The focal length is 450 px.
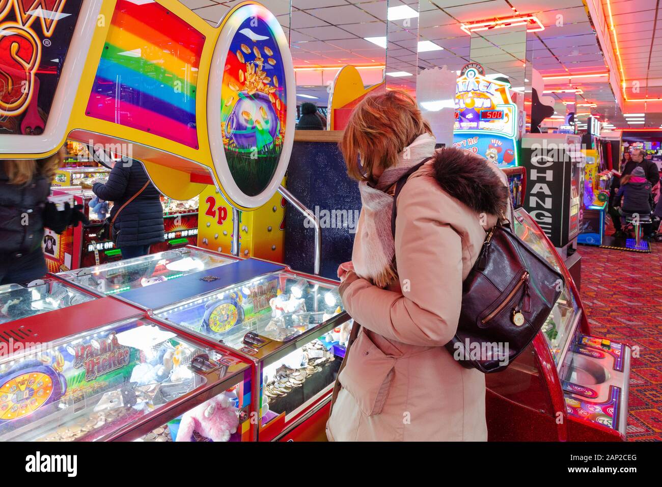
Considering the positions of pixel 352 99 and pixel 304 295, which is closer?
pixel 304 295

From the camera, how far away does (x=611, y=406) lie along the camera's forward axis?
1.89 metres

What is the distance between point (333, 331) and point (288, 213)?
806 millimetres

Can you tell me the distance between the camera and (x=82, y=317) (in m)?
1.46

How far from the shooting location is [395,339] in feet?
3.70

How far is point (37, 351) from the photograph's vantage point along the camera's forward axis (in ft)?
4.14

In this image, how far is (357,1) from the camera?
247 inches

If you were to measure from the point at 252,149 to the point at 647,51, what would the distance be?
1031 centimetres

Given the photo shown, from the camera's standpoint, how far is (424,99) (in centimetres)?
247

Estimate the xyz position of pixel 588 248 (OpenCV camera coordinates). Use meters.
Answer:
(4.48, 0.09, 7.88)

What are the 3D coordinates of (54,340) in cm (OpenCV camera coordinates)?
(-79, 28, 130)

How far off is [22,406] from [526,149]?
414 centimetres

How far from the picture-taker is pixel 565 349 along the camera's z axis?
87.0 inches

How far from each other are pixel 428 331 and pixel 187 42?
39.9 inches

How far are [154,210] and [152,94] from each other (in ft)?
7.26

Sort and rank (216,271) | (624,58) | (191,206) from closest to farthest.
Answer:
(216,271), (191,206), (624,58)

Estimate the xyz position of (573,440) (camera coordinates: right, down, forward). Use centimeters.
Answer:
(93, 76, 175)

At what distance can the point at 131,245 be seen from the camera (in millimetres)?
3199

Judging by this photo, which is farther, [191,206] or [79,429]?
[191,206]

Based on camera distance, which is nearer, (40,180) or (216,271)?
(40,180)

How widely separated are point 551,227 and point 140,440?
3.58 meters

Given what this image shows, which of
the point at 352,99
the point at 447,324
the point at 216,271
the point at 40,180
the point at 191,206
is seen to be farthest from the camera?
the point at 191,206
